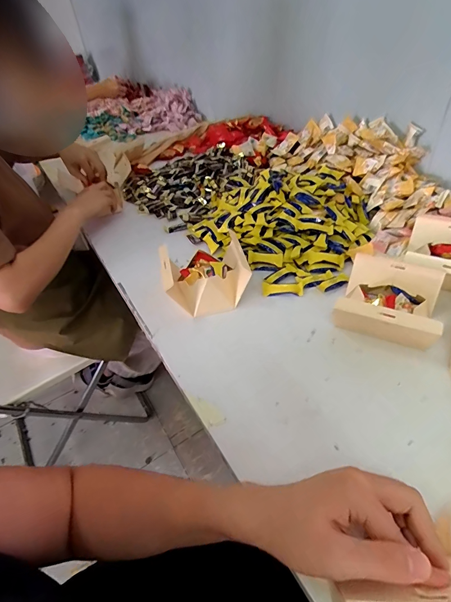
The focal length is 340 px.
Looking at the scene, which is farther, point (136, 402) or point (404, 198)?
point (136, 402)

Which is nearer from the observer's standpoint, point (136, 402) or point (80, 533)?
point (80, 533)

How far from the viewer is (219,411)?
0.429 meters

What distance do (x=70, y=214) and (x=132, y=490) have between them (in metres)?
0.518

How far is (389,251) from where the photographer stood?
0.623 m

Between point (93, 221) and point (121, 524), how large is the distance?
26.88 inches

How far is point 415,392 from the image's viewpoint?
0.418m

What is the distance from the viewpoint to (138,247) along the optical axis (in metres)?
0.760

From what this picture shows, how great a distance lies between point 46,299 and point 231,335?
1.683ft

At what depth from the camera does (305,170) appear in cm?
87.4

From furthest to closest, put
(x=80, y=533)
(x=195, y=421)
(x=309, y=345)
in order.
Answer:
1. (x=195, y=421)
2. (x=309, y=345)
3. (x=80, y=533)

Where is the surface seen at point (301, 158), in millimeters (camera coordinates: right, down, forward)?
(204, -380, 900)

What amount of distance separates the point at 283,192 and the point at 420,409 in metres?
0.479

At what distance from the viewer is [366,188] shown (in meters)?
0.740

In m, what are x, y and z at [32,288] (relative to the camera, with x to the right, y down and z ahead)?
(-0.341, -0.021, 0.594)

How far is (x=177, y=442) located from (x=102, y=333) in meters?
0.499

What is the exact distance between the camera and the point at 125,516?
1.180 ft

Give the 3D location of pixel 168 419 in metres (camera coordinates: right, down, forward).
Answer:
(-0.203, 0.423, 1.197)

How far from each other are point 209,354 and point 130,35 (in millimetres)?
2095

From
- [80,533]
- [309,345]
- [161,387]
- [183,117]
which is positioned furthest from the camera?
[183,117]

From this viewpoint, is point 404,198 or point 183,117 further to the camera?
point 183,117

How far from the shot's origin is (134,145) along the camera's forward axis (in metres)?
1.093

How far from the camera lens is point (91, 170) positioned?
0.901m
